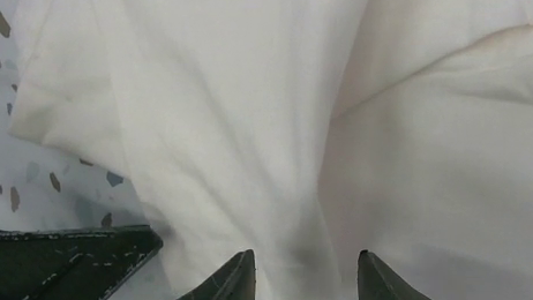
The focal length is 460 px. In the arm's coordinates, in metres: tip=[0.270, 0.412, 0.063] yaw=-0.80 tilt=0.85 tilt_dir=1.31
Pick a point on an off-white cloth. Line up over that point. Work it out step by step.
Off-white cloth: pixel (465, 77)
Going straight down, the gripper lands at: (364, 234)
Gap right in the picture ~ 0.038 m
Gap up in the picture ~ 0.061 m
Picture right, in the arm's axes = (cos(yaw), sin(yaw)) = (cos(-0.80), sin(-0.80)) = (0.697, -0.717)
Picture up, in the arm's axes = (-sin(yaw), cos(yaw)) = (0.717, 0.697)
Move = gap right * picture right + gap up * picture up = 0.038 * (0.697, -0.717) + 0.061 * (0.717, 0.697) = (0.070, 0.015) m
New position = tip + move = (0.270, 0.412) + (0.070, 0.015) = (0.340, 0.427) m
Distance to move = sqrt(0.070**2 + 0.015**2) = 0.072 m
Lined up before the move (within 0.02 m)? 0.072 >= 0.02, so no
